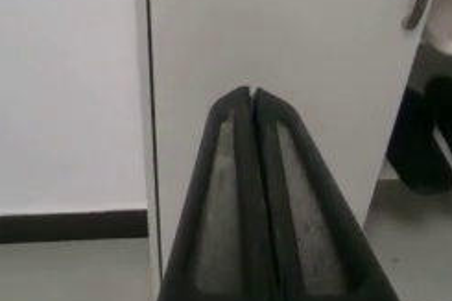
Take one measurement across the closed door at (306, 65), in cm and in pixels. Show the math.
True size ≈ 25.0 cm
Edges: (150, 65), (410, 65)
Size in the image = 410 - 150 = 260 px
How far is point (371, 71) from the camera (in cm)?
58.7
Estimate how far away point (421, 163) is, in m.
0.81
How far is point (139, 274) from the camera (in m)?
1.10
